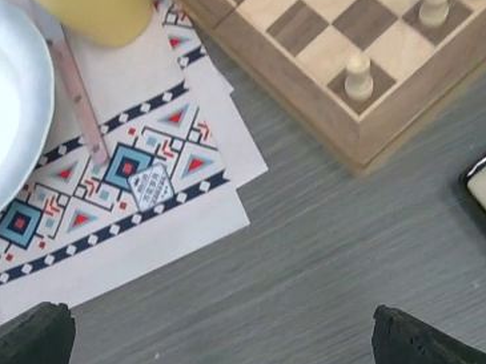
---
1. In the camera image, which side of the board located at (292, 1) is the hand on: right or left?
left
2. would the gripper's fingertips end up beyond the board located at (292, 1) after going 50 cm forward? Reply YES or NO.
YES
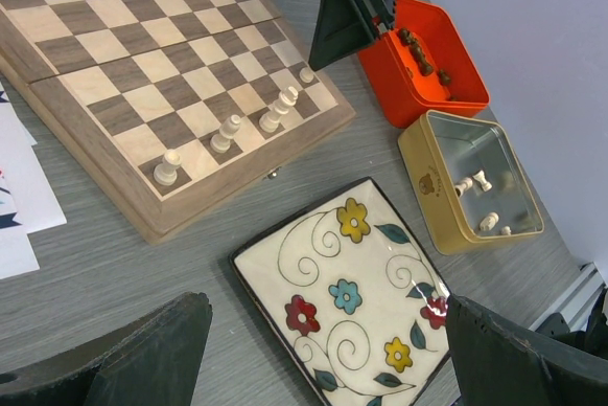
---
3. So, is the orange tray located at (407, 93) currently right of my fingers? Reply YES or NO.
YES
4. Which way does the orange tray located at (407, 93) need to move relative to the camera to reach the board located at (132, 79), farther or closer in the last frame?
closer
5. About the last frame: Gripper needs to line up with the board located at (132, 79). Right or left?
left
